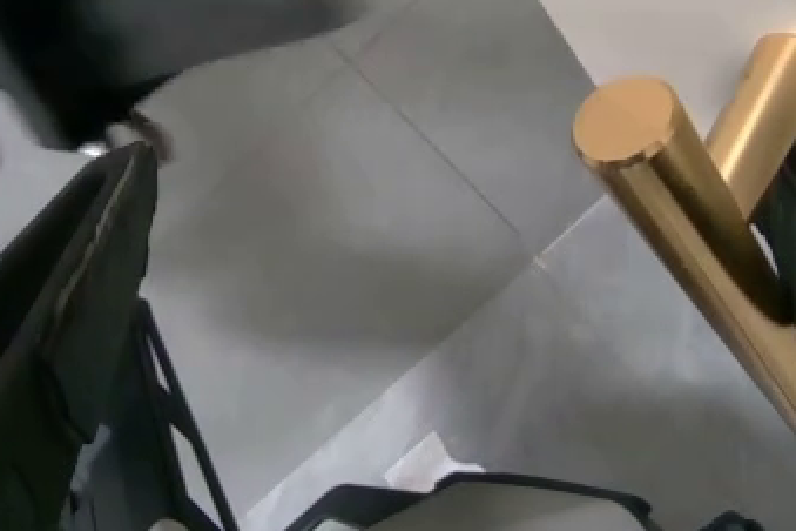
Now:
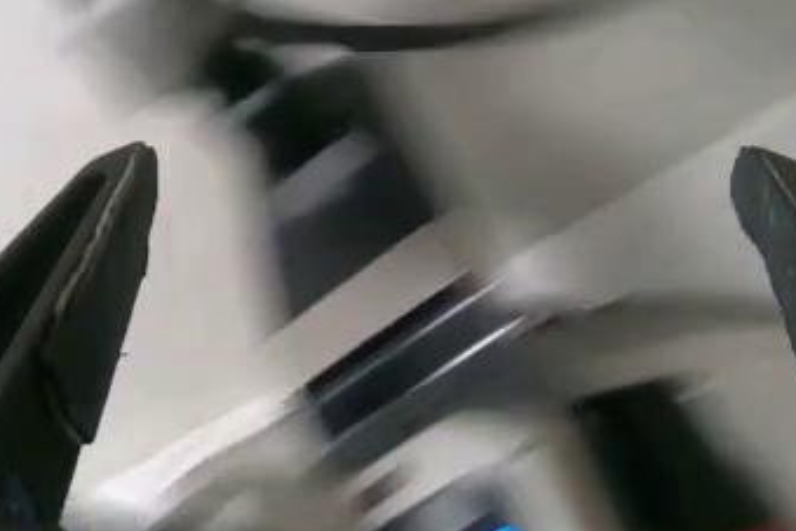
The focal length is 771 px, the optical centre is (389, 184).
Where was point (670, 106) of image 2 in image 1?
[483, 235]
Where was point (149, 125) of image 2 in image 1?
out of view
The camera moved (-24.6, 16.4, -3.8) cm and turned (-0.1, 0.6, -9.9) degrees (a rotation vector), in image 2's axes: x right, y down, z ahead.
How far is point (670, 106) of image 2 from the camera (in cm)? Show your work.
Match in image 1: (483, 235)
Lens distortion: small
Without the rotation = (483, 235) rotated by (0.1, -0.6, 9.9) degrees = (465, 248)
Parallax in x = 465 - 670 = -205 px
Pixels from centre = 465 - 389 = 76 px
Depth = (focal length * move right - pixels from centre * move ahead) / parallax = (771 * (-24.6) - 76 * (-3.8)) / (-205) = (-18966.6 - (-288.8)) / (-205) = -18677.8 / (-205) = 91.1 cm
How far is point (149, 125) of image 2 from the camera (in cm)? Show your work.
Match in image 1: out of view, so can't triangulate
Depth by eye ~ 64.1 cm
